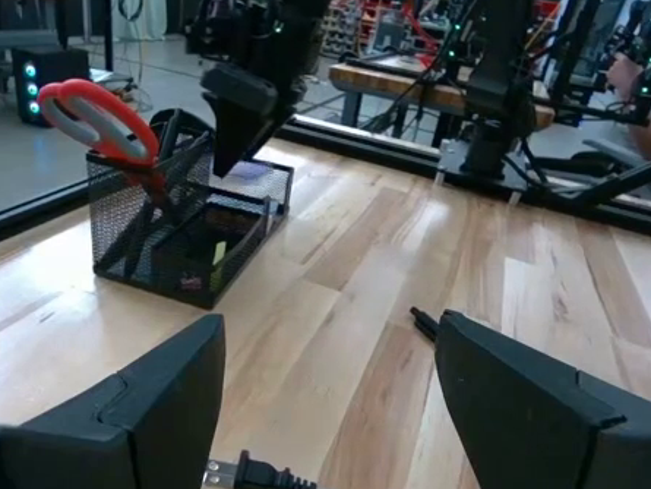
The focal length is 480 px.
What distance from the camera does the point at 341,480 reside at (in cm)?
24.1

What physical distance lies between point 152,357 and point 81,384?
0.738 ft

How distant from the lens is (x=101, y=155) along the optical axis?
0.32m

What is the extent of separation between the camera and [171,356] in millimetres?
78

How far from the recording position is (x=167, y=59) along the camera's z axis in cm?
431.2

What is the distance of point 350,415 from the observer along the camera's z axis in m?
0.28

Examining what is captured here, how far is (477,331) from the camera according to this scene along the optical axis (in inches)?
3.73

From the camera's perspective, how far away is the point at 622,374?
364mm

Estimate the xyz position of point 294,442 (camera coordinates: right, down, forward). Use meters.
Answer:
(-0.017, 0.109, 0.256)

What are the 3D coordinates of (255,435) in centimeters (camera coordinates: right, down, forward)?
(-3.9, 10.5, 25.5)

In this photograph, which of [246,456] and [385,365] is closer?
[246,456]

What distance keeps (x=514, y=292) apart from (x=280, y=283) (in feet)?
0.72

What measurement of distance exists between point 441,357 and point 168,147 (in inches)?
10.84

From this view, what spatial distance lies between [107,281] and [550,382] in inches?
13.59

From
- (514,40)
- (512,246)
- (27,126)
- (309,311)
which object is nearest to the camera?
(309,311)

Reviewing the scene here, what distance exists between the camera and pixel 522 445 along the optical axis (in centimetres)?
7.5

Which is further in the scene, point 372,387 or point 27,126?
point 27,126
